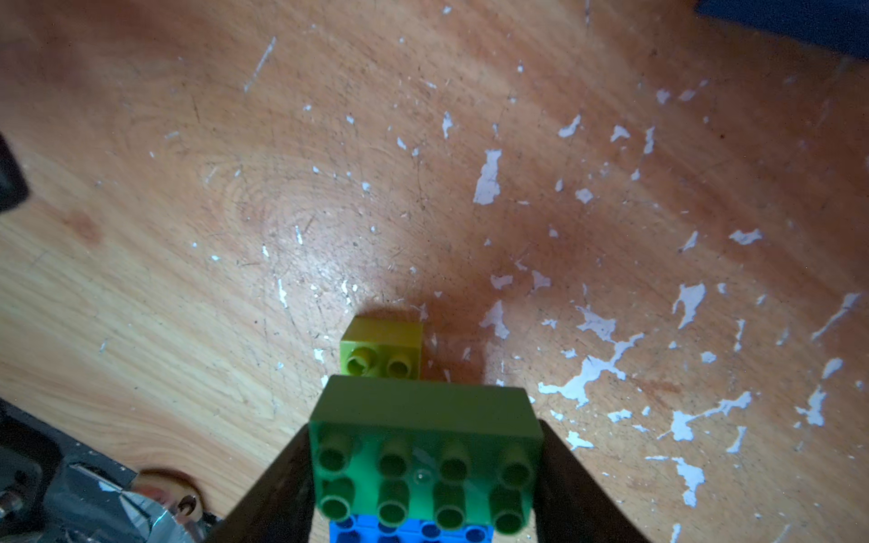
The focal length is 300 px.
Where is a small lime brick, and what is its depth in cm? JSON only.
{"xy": [381, 347], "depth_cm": 11.9}
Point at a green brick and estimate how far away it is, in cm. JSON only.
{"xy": [423, 417], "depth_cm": 8.2}
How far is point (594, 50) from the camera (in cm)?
10.7
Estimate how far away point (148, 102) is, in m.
0.12
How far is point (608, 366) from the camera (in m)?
0.14
